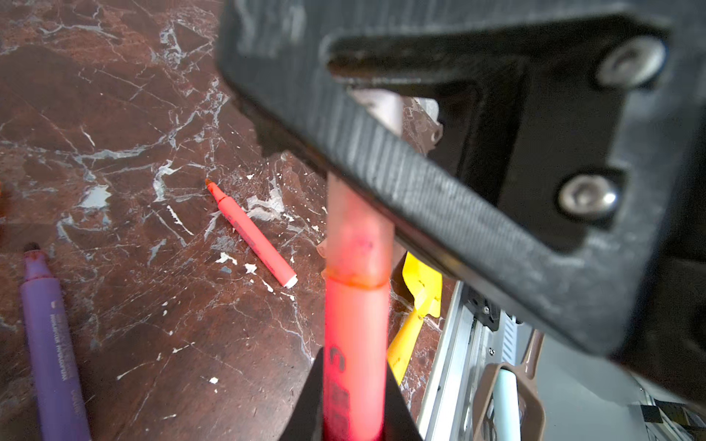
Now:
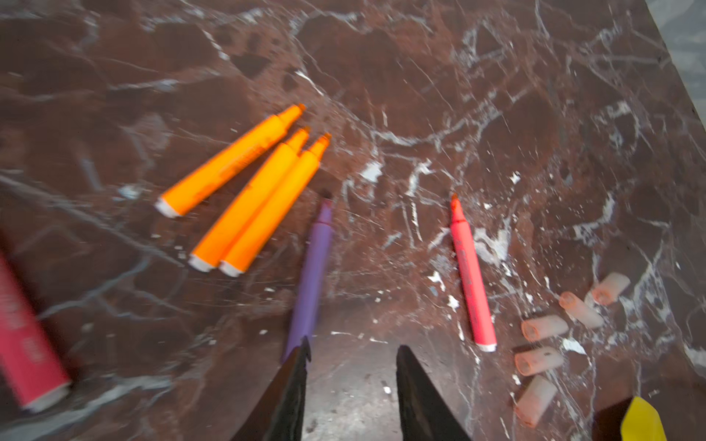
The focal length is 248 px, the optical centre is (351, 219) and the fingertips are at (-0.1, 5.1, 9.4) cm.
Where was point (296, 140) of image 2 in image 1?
out of view
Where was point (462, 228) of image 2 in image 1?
[225, 205]
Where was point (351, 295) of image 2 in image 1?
[127, 328]
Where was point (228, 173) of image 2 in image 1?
out of view
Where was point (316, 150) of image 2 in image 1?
out of view
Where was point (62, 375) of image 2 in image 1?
out of view
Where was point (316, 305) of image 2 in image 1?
[73, 372]
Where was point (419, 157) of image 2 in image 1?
[156, 161]
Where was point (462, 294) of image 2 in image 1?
[256, 256]
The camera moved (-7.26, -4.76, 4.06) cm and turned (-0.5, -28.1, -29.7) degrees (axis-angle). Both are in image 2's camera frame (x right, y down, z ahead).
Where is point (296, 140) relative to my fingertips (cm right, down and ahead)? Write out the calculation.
Match in image 1: out of view, so can't triangulate
Estimated depth ≈ 19.0 cm
Right of the camera ≈ -4.2 cm
Down from the camera ≈ -5.7 cm
Offset = (right, down, depth) − fingertips = (-4.2, -5.7, 19.0) − (-0.1, 5.1, 9.4) = (-4.1, -10.8, 9.6) cm
Would closing now pinch that exact spot? no
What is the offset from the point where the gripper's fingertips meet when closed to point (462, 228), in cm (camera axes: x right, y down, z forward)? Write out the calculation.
Match in image 1: (225, 205)
Lens distortion: small
With the camera's turn undone = (225, 205) rotated by (0.5, 28.1, 29.7) degrees = (372, 179)
Parallax in x = 372 − 462 = -90 px
Pixels from centre = 372 − 351 = 21 px
Depth = (focal length × move right − pixels from centre × move ahead) ÷ parallax = (248 × (-7.26) − 21 × 4.06) ÷ (-90) = (-1800.48 − 85.26) ÷ (-90) = -1885.74 ÷ (-90) = 21.0 cm
Right of the camera = (x − centre x) × depth ÷ focal length = (462 − 351) × 21.0 ÷ 248 = 9.4 cm
Down from the camera = (y − centre y) × depth ÷ focal length = (228 − 219) × 21.0 ÷ 248 = 0.8 cm
Offset = (right, down, depth) − fingertips = (9.4, 0.8, 21.0) − (-0.1, 5.1, 9.4) = (9.5, -4.3, 11.6) cm
Would closing now pinch that exact spot? no
